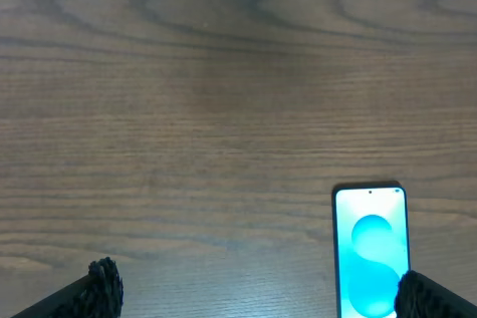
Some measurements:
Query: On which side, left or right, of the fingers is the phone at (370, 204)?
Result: Right
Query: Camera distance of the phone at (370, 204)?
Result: 32.5 centimeters
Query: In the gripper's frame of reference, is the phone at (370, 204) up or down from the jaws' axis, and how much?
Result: 9.6 centimeters down
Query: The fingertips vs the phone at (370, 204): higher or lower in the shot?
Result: Lower
